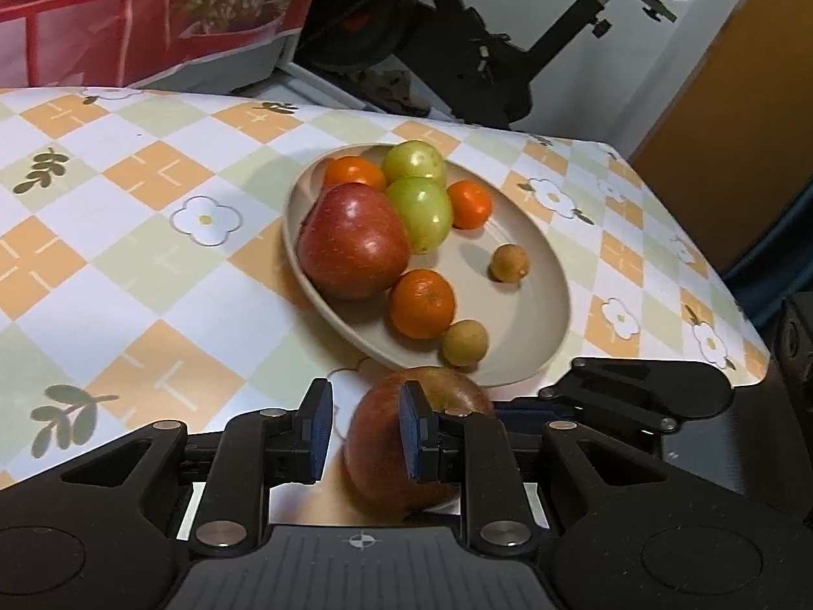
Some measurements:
the exercise bike located at (367, 13) to the red apple located at (352, 244) straight line (centimeters)	117.7
the red apple located at (352, 244) - width (centimeters)	5.6
the red apple located at (352, 244) z-depth (centimeters)	23.2
depth of the green fruit located at (421, 203) (centimeters)	28.6
